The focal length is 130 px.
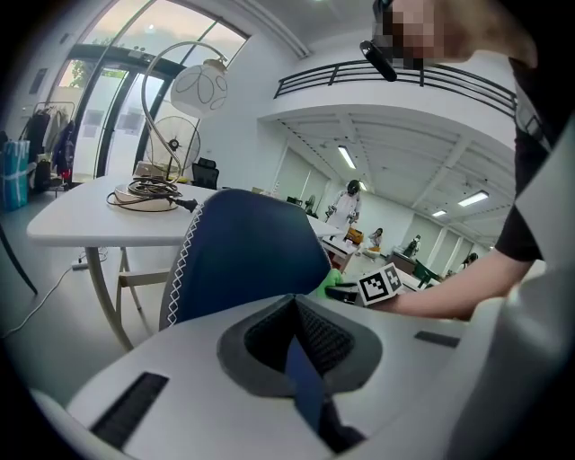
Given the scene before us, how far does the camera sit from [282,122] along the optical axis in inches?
119.73

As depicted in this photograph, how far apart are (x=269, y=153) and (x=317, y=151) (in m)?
1.833

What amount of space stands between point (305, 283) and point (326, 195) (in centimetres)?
537.0

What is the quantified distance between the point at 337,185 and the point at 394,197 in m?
2.381

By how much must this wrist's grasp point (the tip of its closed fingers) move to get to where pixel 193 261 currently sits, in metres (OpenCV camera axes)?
(-0.118, -0.015, 0.024)

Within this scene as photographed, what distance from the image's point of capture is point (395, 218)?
4605mm

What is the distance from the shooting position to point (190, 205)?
0.810 ft

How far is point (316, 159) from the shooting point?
4.576 m

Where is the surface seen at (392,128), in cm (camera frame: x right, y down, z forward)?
(176.3, -171.6, 167.7)

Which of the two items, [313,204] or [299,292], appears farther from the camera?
[313,204]

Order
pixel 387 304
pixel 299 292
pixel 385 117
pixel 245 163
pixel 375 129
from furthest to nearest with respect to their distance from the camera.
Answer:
pixel 245 163, pixel 375 129, pixel 385 117, pixel 299 292, pixel 387 304

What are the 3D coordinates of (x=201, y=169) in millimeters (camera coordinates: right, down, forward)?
(-1516, -1023, 1993)

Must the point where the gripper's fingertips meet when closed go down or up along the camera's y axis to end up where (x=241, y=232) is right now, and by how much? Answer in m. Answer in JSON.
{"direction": "up", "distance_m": 0.048}

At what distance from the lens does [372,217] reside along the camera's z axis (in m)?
5.130

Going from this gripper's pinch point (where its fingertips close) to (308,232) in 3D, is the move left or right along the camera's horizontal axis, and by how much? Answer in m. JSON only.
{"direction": "right", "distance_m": 0.045}

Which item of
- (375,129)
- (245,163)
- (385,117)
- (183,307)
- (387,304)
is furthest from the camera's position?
(245,163)

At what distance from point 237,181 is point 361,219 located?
16.247 feet

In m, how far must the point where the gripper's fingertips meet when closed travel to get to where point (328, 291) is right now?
0.308

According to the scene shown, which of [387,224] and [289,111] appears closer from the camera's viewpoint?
[289,111]

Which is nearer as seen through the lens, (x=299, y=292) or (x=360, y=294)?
(x=360, y=294)

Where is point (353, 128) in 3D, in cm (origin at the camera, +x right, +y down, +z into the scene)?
(125.0, -196.9, 214.7)

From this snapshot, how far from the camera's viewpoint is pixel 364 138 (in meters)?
2.390

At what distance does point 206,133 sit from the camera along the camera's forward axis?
211.7 centimetres

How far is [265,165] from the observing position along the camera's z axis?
339.3 cm

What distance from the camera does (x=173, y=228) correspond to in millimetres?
174

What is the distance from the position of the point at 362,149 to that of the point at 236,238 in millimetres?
3744

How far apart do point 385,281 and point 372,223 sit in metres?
5.879
